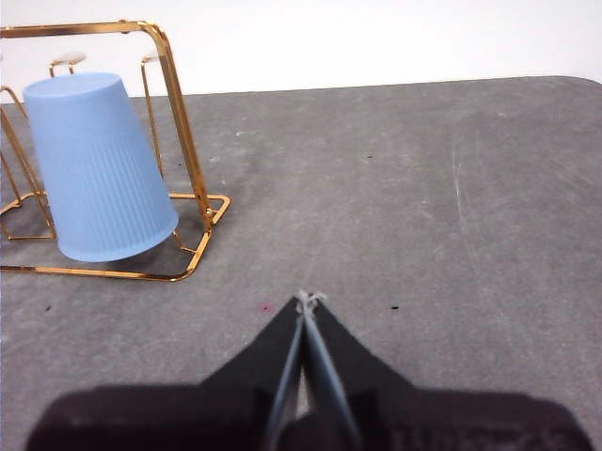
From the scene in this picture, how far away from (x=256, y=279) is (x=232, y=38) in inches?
20.21

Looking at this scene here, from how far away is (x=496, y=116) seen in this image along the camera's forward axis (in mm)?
566

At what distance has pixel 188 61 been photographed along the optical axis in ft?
2.342

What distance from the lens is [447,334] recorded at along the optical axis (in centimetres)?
26.7

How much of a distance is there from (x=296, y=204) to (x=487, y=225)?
17.2cm

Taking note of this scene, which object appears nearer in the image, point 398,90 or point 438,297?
point 438,297

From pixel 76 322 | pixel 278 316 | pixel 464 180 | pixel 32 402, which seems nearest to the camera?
pixel 278 316

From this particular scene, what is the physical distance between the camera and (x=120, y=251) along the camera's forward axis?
11.10 inches

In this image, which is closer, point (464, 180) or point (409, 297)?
point (409, 297)

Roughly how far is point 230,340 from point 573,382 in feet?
0.656

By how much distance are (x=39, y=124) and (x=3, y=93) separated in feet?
2.197

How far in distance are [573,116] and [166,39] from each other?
0.512 metres

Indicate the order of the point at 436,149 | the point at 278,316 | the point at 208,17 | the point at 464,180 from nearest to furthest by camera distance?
the point at 278,316 < the point at 464,180 < the point at 436,149 < the point at 208,17

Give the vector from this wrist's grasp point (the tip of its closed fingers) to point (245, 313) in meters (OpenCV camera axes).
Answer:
(-0.045, 0.032, 0.169)

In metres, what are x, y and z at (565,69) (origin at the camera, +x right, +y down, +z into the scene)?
(0.424, -0.255, 0.702)

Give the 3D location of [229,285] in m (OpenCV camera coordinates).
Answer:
(-0.059, 0.046, 0.318)

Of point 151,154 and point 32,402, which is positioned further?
point 151,154

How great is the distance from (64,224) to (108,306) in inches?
2.63

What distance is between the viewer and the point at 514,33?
26.61 inches

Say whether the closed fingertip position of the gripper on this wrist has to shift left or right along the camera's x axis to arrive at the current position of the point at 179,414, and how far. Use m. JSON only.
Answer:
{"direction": "left", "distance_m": 0.017}

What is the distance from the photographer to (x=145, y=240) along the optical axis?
0.947 feet

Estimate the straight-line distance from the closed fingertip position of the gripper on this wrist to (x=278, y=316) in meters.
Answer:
0.016

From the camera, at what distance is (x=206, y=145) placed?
0.547m

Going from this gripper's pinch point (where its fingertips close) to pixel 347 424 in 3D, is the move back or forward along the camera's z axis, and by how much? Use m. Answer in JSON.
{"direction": "back", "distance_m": 0.050}

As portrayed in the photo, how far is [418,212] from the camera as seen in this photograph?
38.5 cm

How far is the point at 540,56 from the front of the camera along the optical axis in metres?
0.693

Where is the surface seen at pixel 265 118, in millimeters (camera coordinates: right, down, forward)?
(-62, -153, 616)
